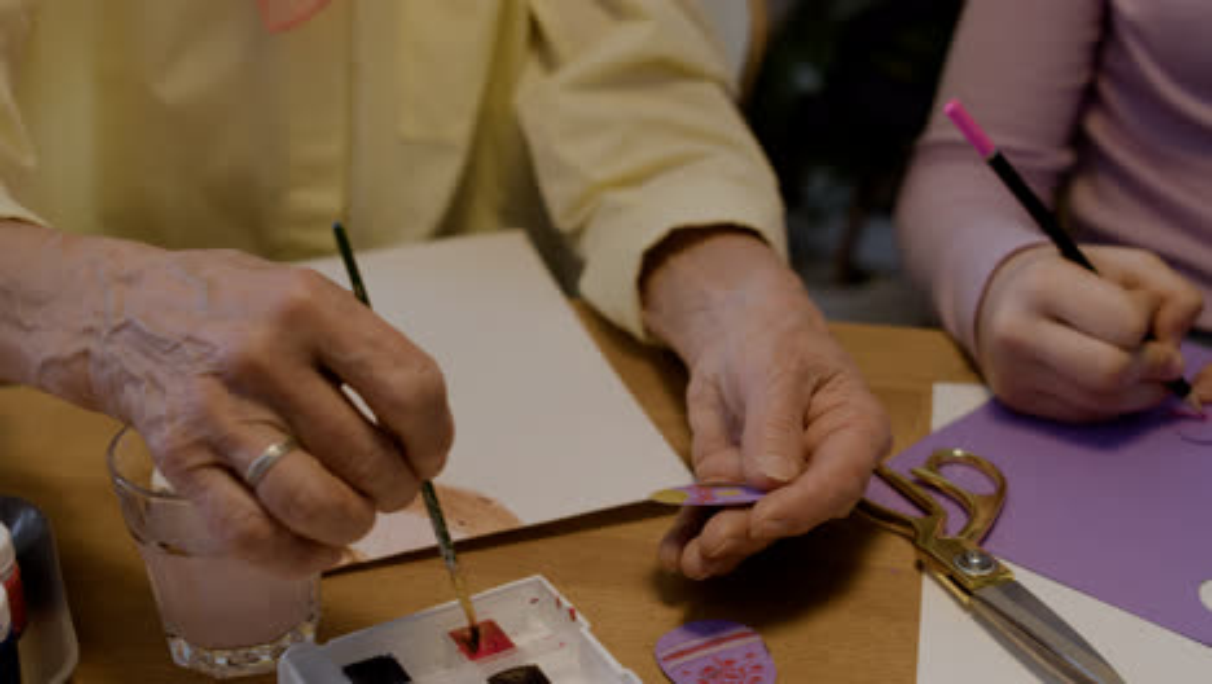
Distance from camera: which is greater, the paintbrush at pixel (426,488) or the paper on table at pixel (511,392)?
the paper on table
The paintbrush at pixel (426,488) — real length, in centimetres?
15.4 cm
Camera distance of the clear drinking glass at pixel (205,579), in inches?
23.9 in
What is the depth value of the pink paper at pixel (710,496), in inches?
25.9 in
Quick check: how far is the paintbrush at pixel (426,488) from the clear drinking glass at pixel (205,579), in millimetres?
83 mm
